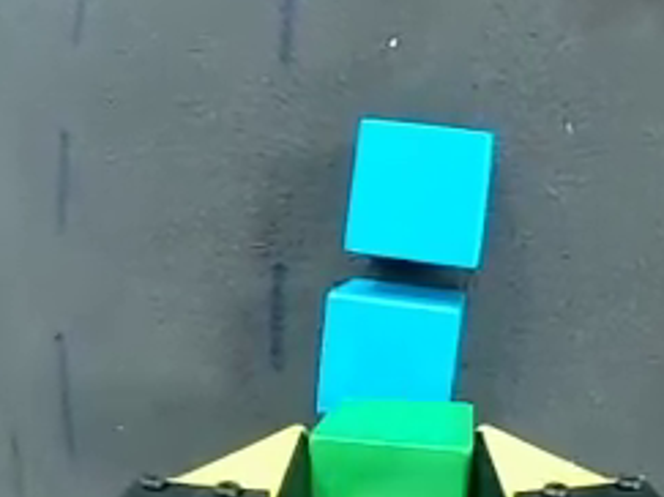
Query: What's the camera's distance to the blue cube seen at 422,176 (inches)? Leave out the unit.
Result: 4.9
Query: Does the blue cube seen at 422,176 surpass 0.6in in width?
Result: yep
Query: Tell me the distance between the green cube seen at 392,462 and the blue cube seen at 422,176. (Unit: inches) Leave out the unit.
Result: 2.4
